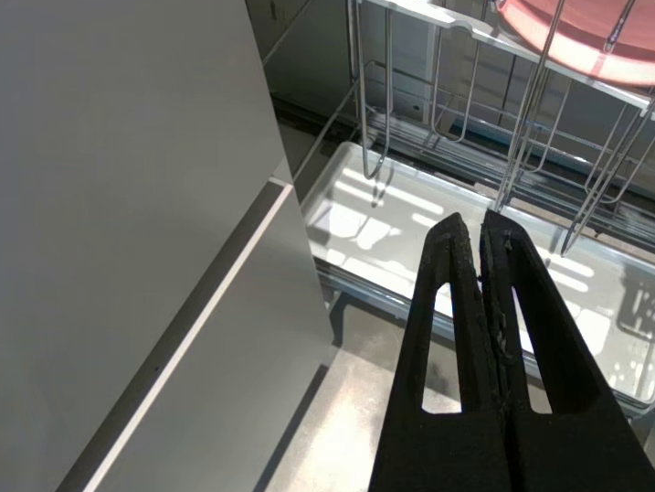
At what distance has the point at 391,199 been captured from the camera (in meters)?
0.735

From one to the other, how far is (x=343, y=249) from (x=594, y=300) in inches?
11.95

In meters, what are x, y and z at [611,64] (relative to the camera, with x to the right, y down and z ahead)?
(0.172, -0.111, 0.339)

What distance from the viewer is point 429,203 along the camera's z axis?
725 mm

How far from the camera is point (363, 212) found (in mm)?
735

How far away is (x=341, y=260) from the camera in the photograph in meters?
0.716

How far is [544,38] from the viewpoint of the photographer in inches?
13.80

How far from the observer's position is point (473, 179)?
734 mm

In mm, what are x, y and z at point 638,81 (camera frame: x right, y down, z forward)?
(187, -100, 334)

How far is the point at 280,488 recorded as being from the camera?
32.78 inches

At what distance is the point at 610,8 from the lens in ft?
1.071
